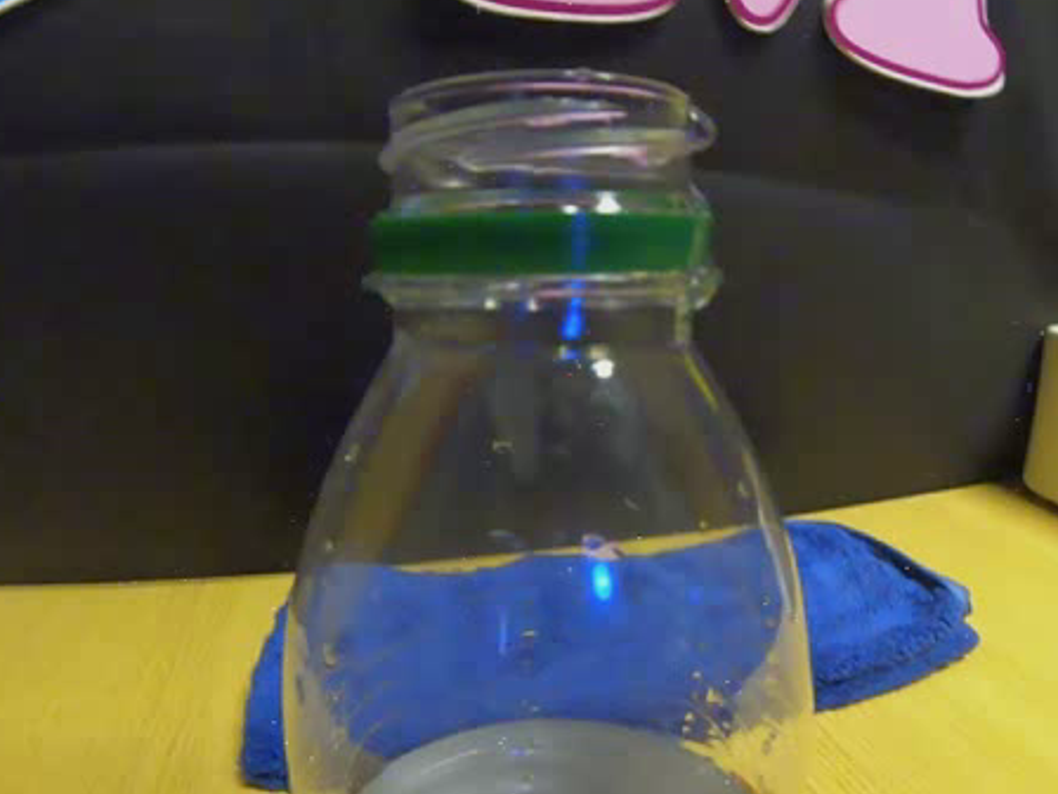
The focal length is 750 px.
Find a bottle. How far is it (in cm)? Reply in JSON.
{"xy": [549, 703], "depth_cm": 7.1}
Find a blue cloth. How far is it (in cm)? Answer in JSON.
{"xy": [622, 632], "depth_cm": 7.2}
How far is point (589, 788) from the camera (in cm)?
7.2
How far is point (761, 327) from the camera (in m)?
0.415
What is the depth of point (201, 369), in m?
0.340
